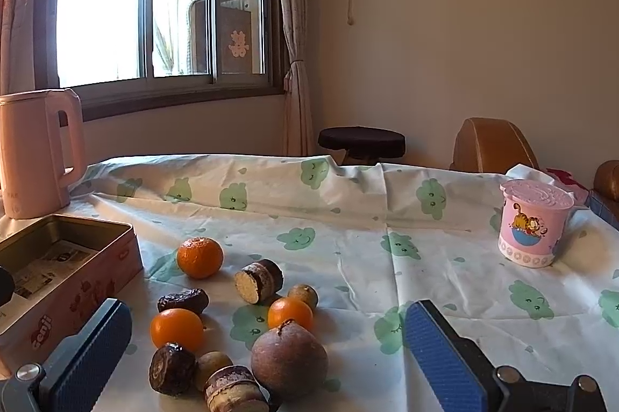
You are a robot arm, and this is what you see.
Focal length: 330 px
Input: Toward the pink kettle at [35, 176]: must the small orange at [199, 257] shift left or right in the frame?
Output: Left.
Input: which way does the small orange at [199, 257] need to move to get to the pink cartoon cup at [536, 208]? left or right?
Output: Right.
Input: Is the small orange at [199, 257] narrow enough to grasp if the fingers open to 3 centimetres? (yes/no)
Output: No.
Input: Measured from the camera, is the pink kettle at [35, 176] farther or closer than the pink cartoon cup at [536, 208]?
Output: Farther.
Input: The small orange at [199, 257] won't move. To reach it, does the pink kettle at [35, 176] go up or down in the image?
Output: Down.
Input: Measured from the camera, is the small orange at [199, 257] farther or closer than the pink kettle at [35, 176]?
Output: Closer.
